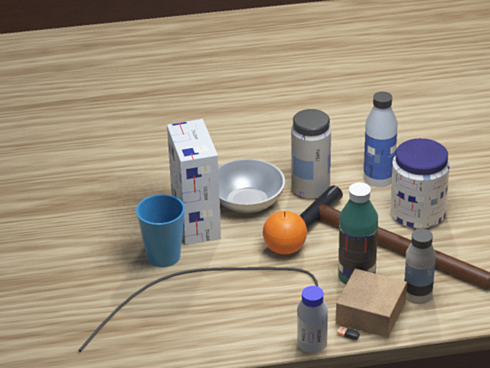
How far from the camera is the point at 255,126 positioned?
2.395 meters

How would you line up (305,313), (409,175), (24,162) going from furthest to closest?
(24,162) > (409,175) > (305,313)

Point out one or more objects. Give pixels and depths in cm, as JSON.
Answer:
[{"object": "USB stick", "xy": [348, 333], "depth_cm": 196.5}, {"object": "box", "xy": [195, 179], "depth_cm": 207.2}]

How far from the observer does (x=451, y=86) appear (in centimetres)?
248.1

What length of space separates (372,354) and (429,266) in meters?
0.151

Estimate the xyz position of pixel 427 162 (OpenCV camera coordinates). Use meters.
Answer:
(0.275, -0.032, 2.099)

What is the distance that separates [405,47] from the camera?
258.8 cm

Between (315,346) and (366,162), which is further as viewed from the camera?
(366,162)

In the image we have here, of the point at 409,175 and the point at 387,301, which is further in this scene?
the point at 409,175

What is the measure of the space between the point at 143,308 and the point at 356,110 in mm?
608

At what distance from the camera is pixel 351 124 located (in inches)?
94.20

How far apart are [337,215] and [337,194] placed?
57 mm

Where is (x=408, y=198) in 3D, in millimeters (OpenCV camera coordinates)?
(250, 22, 2126)

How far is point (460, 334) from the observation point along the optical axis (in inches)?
77.61

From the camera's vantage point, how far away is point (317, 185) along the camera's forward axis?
220.7 centimetres

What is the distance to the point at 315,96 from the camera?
2463mm

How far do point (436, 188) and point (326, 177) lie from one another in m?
0.189

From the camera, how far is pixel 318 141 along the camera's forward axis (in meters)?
2.156
